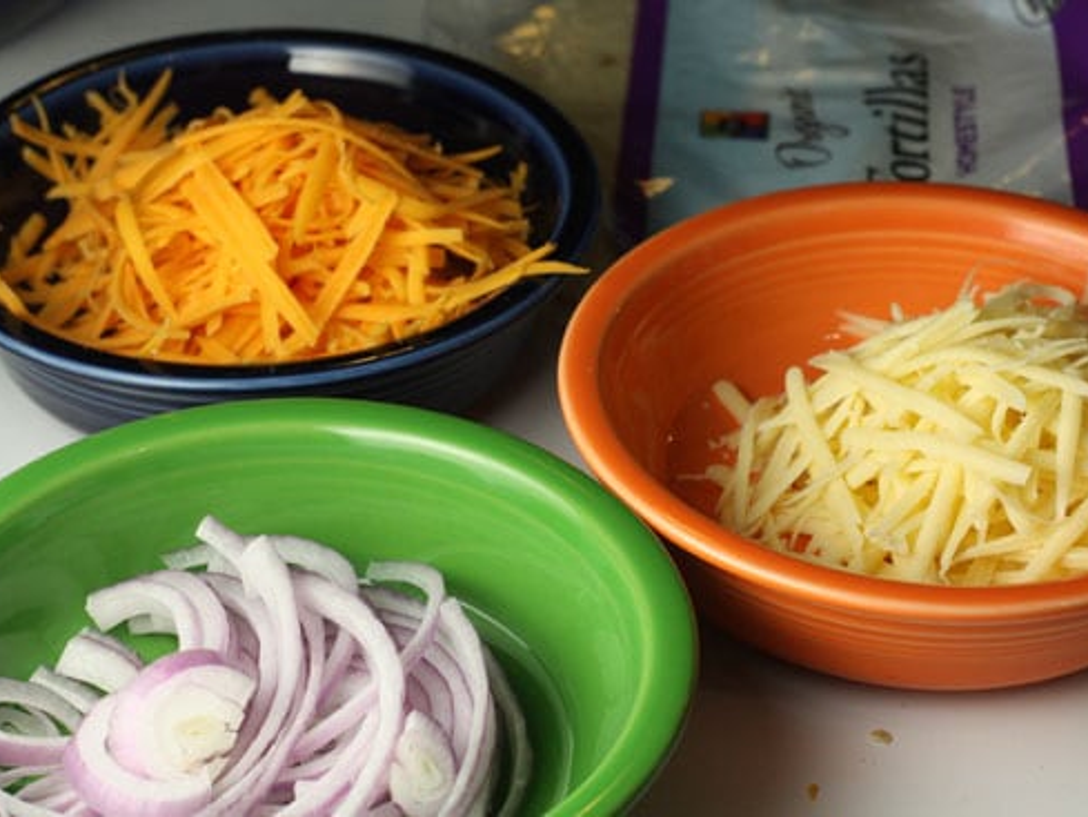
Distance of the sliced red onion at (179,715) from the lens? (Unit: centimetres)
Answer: 56.1 centimetres
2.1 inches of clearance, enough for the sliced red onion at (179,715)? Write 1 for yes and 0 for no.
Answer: 1
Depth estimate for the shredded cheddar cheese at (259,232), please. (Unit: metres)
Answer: 0.694 metres
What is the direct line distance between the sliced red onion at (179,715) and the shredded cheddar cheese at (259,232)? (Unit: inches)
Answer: 6.7 inches
